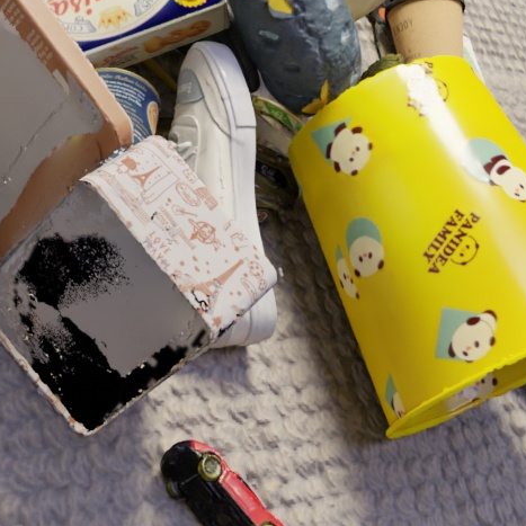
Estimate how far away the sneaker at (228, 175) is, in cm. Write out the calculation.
Edges: (205, 40), (238, 346)
Physical size across the view ≈ 24.1 cm
Size in the image = √((238 - 205)² + (346 - 40)²) = 308 px
Focal length ≈ 1030 px
Depth = focal length · physical size / size in the image = 1030 · 24.1 / 308 = 80.6 cm
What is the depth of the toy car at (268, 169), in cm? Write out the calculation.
Edges: (162, 116), (281, 222)
Physical size across the view ≈ 13.9 cm
Size in the image = √((281 - 162)² + (222 - 116)²) = 159 px
Depth = focal length · physical size / size in the image = 1030 · 13.9 / 159 = 90.0 cm
